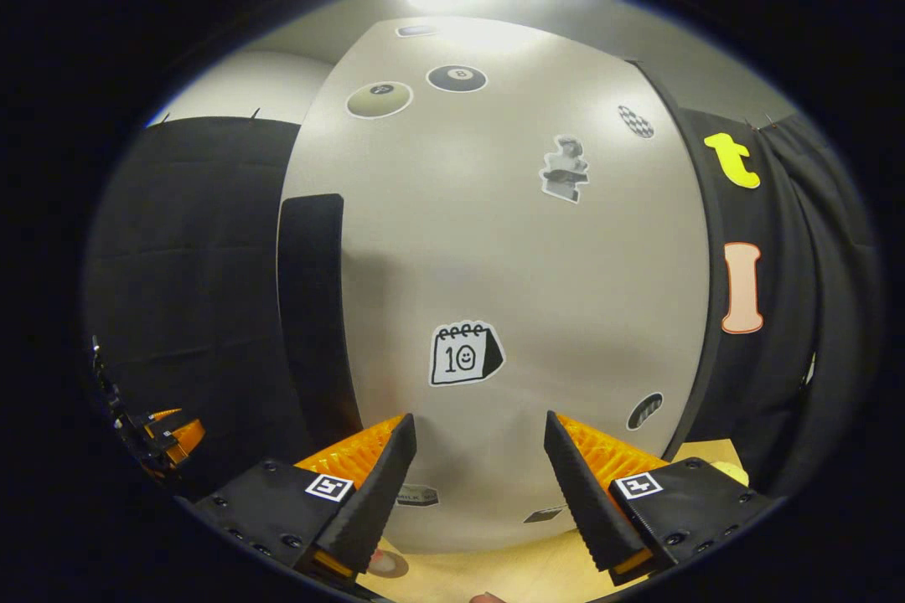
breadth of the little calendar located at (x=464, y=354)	4.3 centimeters.
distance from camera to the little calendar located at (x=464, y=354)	15.9 centimeters.
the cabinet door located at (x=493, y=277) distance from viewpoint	15.7 centimeters.
